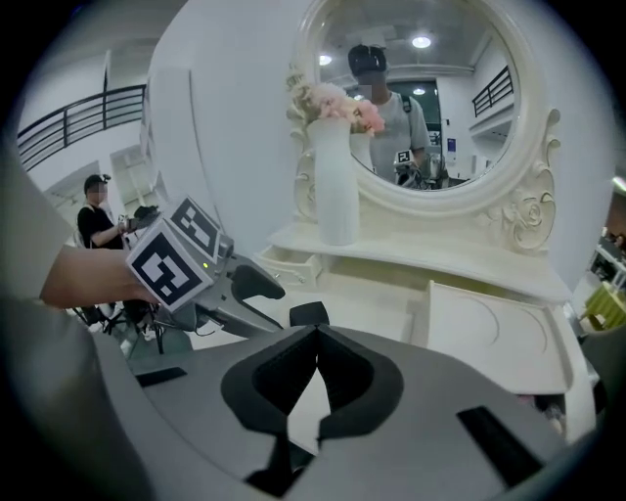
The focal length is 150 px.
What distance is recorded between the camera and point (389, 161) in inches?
11.64

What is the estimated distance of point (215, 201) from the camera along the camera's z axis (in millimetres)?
757

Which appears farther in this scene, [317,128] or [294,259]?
[294,259]

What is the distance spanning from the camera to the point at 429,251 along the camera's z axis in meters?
0.240

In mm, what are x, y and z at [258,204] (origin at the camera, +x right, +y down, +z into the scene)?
(-240, -197, 574)

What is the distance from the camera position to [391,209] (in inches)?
11.64

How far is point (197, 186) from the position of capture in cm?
68.0

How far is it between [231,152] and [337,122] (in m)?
0.534

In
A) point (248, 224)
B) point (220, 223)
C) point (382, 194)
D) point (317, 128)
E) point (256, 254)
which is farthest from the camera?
point (220, 223)

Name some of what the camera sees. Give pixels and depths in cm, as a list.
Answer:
- compact (308, 313): 24.9 cm

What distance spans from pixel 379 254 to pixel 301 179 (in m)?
0.286

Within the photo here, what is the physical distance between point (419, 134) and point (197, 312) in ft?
1.564

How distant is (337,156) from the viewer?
0.234m

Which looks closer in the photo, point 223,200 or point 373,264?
point 373,264

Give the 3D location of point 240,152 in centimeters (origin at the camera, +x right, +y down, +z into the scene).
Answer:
(-29.9, -39.2, 47.6)

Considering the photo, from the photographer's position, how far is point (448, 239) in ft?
0.839

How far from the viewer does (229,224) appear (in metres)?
0.798

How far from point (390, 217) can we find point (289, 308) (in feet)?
0.968
